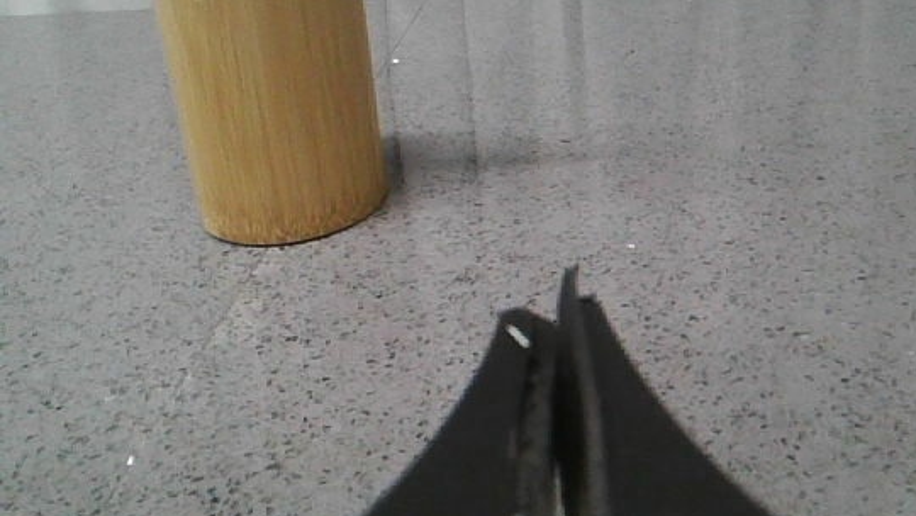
Which half of the photo should I crop off to remove the holder at (270, 67), right or left? Format: JSON Answer: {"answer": "left"}
To tow the holder at (270, 67) toward the nearer side edge of the picture, do you pull it right? Format: JSON Answer: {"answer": "no"}
